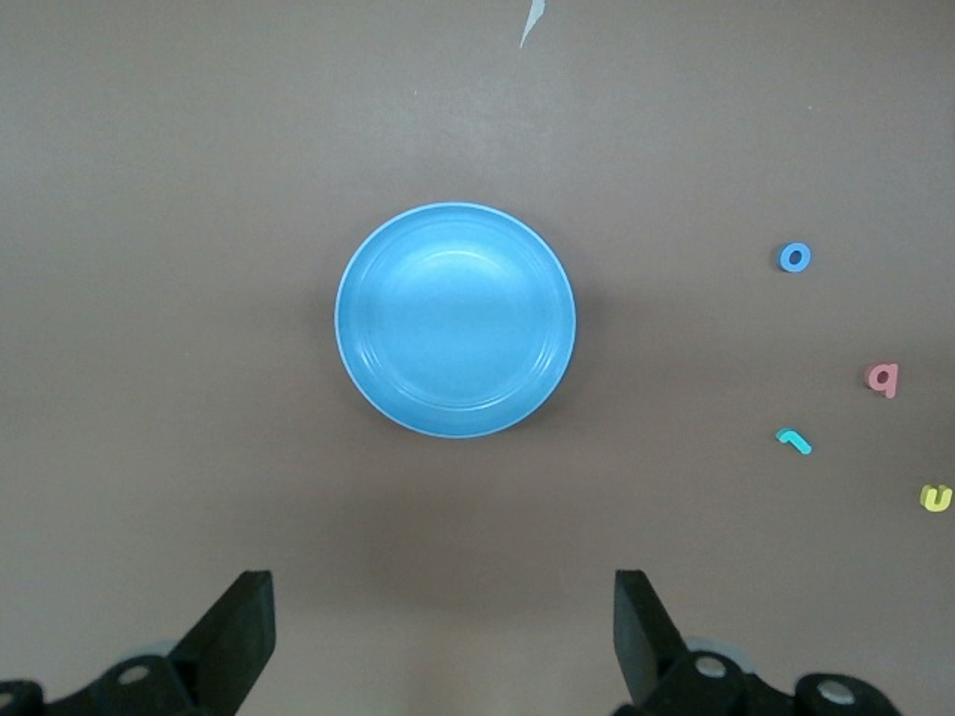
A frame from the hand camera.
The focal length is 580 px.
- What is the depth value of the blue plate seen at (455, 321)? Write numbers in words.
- Fifty centimetres
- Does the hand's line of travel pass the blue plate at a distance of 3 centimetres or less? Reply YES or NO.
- NO
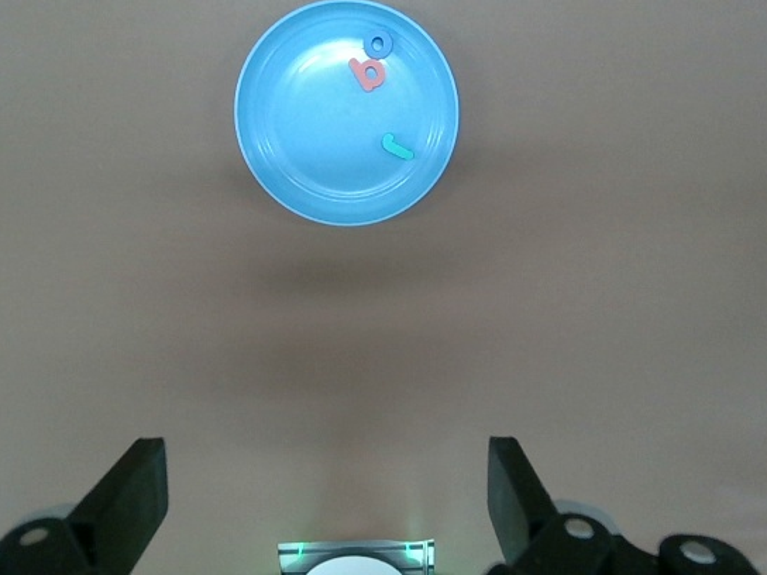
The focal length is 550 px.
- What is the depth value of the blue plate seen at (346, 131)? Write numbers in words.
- Fifty-one centimetres
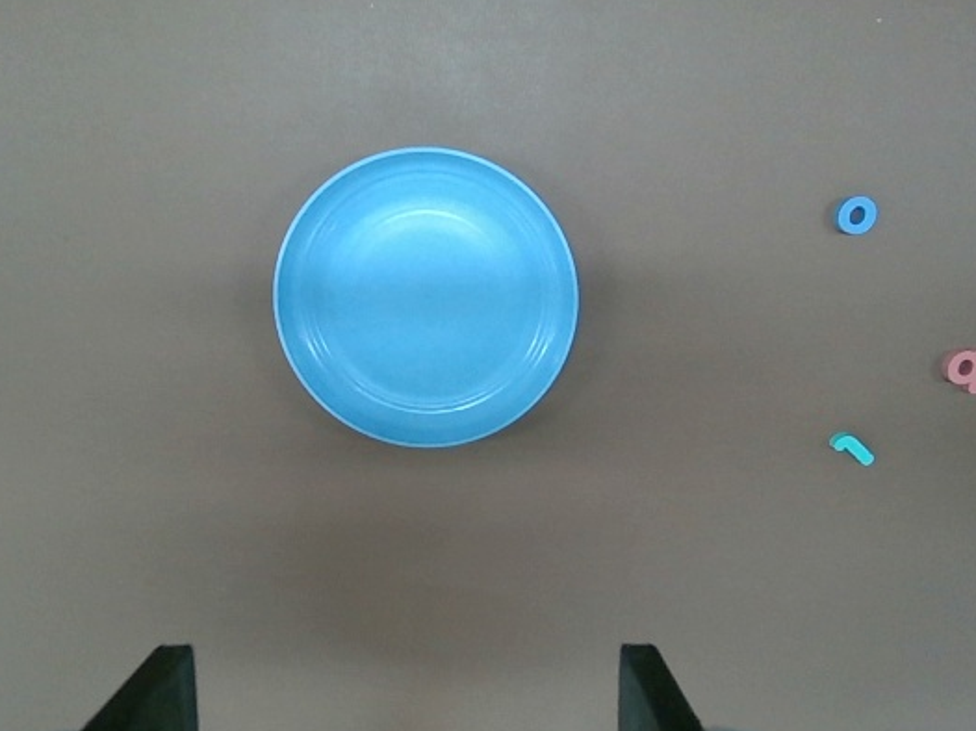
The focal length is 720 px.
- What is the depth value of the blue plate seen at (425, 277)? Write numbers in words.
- Forty-eight centimetres
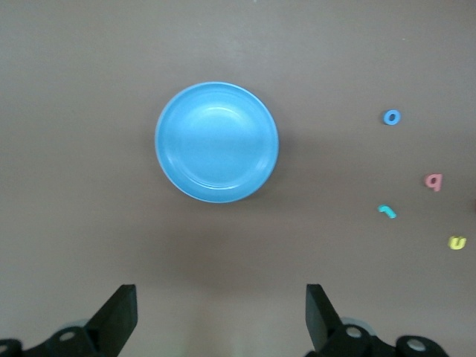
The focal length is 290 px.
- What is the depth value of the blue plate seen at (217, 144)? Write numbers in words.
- Forty-nine centimetres
